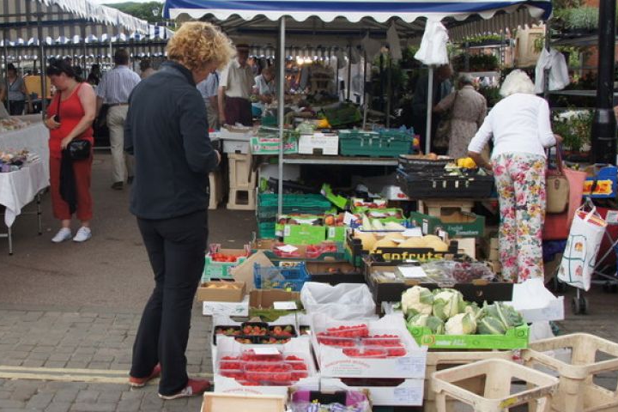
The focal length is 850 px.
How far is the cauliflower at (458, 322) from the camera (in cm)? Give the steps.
Edge pixels: (444, 325), (476, 322)
True size ≈ 16.0 cm
Size in the image = √((476 − 444)² + (325 − 322)²) = 32 px
Distance = focal length × true size ÷ size in the image = 850 × 16.0 ÷ 32 = 425.0 cm
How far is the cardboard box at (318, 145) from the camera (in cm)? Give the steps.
Edge pixels: (297, 143), (339, 144)
True size ≈ 38.5 cm
Size in the image = √((339 − 297)² + (144 − 143)²) = 42 px
Distance = focal length × true size ÷ size in the image = 850 × 38.5 ÷ 42 = 779.2 cm
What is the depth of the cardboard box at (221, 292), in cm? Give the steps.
Edge pixels: (197, 291), (245, 291)
True size ≈ 28.0 cm
Size in the image = 245 − 197 = 48 px
Distance = focal length × true size ÷ size in the image = 850 × 28.0 ÷ 48 = 495.8 cm
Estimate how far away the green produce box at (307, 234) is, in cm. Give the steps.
Edge pixels: (284, 234), (326, 234)
True size ≈ 33.0 cm
Size in the image = 326 − 284 = 42 px
Distance = focal length × true size ÷ size in the image = 850 × 33.0 ÷ 42 = 667.9 cm
